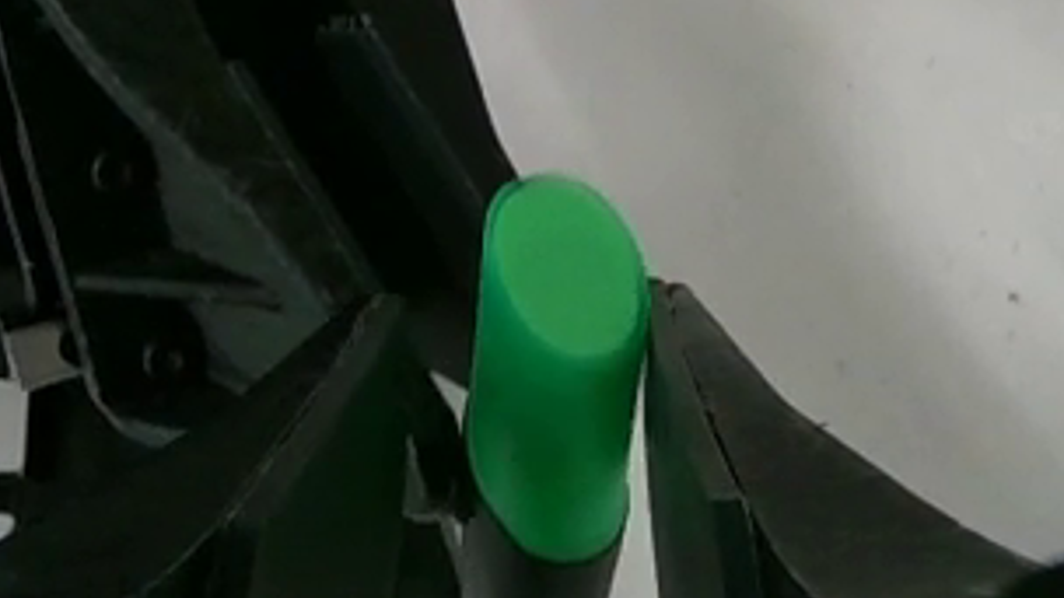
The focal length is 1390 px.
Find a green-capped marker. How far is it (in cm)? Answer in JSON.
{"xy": [561, 316], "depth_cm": 13.1}
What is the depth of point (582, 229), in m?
0.137
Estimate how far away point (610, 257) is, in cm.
13.5
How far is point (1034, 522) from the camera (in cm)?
29.2
